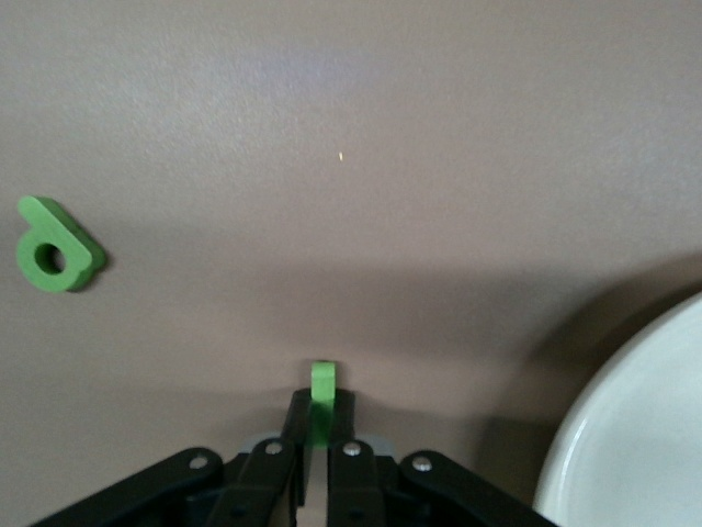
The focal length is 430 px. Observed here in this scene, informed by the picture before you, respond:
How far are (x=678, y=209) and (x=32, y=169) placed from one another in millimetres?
231

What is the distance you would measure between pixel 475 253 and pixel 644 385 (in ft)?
0.252

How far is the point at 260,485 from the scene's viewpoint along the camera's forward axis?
0.100m

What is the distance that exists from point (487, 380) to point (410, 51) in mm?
120

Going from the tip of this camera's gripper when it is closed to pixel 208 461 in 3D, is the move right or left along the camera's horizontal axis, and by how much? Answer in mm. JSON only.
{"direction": "left", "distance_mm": 27}

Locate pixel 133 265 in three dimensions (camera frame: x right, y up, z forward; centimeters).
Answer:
(-8.1, 0.0, 15.6)

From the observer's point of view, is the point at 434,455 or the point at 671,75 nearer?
the point at 434,455

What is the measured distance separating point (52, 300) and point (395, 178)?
5.36 inches

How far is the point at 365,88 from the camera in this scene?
0.477 feet

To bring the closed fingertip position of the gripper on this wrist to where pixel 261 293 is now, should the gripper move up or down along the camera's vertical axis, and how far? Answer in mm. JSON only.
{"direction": "up", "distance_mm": 49}

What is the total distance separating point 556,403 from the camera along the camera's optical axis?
15.7cm

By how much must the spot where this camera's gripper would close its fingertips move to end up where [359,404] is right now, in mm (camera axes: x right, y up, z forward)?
(13, 7, -4)

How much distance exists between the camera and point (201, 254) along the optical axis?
0.155 meters

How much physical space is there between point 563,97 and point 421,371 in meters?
0.108

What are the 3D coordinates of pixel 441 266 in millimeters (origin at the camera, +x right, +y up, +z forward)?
(31, 0, 152)

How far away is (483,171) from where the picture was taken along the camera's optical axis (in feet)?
0.485

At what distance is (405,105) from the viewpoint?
0.478 feet

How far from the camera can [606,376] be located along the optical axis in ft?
0.430

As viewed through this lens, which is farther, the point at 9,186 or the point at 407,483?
the point at 9,186

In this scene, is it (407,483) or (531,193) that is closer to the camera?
(407,483)

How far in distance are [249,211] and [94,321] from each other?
7.3cm

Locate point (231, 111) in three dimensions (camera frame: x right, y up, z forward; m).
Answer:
(-0.043, 0.054, 0.148)

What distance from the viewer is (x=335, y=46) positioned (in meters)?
0.144

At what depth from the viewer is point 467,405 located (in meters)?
0.158

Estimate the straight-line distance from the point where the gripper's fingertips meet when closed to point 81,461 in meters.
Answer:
0.099
